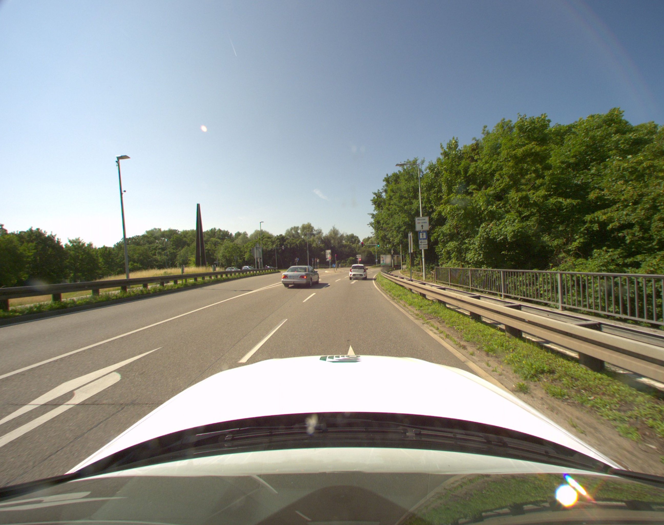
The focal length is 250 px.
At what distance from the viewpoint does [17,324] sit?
21.2 feet

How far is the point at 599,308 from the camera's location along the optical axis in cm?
665

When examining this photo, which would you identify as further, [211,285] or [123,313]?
[211,285]

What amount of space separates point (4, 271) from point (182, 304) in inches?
2480

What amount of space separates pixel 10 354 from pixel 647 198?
47.0 feet

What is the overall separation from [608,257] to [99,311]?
1743 centimetres

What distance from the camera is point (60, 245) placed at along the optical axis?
59.8 m

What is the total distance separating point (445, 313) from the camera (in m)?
6.64

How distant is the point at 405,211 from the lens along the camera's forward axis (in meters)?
21.3

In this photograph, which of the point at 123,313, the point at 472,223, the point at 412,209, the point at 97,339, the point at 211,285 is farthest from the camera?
the point at 412,209

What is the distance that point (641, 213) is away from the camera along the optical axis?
758 centimetres

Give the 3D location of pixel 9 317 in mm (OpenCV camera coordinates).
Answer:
(-8535, 1442, 6477)

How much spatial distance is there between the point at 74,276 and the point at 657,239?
10510cm

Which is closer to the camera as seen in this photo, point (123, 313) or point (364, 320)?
point (364, 320)

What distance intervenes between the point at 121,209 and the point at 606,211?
24185mm

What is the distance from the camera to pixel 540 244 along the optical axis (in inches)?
385

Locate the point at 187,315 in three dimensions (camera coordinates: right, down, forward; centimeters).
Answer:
(-462, 166, 770)

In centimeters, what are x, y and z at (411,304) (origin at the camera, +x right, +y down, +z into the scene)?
(257, 149, 853)

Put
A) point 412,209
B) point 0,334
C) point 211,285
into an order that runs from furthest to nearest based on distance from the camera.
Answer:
point 412,209, point 211,285, point 0,334

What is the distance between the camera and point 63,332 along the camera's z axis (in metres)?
5.76

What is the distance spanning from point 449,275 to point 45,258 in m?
84.4

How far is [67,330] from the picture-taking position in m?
5.96

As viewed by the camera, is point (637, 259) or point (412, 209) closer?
point (637, 259)
